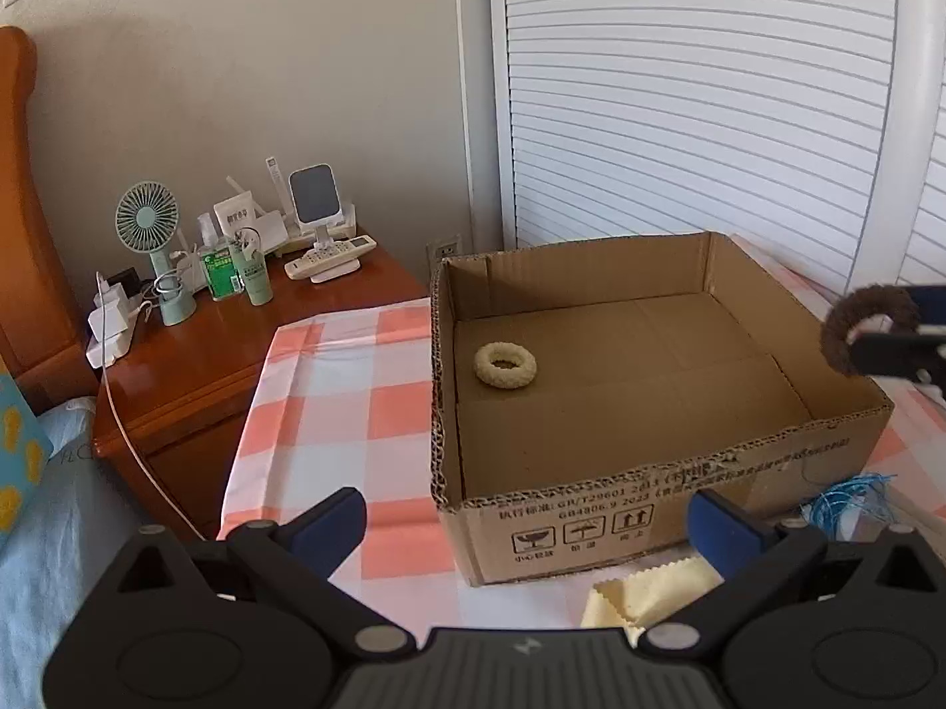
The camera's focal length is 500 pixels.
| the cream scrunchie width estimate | 44 mm |
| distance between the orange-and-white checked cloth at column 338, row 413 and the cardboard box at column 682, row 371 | 260 mm |
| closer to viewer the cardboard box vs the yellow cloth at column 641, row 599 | the yellow cloth |
